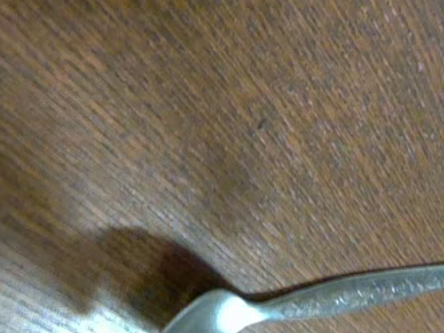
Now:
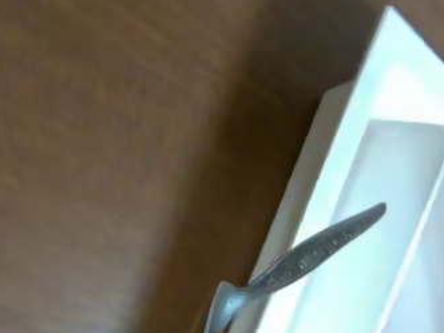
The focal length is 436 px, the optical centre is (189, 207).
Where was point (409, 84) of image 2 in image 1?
out of view
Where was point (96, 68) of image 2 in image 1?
out of view
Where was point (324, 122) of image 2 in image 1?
out of view
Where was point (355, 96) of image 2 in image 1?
out of view
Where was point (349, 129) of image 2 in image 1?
out of view
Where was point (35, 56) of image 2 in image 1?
[441, 118]
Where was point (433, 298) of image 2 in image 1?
out of view
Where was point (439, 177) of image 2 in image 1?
out of view
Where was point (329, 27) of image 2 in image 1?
out of view
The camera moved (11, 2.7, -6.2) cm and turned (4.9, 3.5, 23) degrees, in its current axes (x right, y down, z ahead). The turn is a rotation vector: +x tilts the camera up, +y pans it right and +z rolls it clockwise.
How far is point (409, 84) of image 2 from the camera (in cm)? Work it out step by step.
In image 1: out of view, so can't triangulate
Depth by eye ≈ 22.8 cm
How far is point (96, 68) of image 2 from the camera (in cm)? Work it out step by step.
In image 1: out of view, so can't triangulate
Depth by eye ≈ 19.2 cm
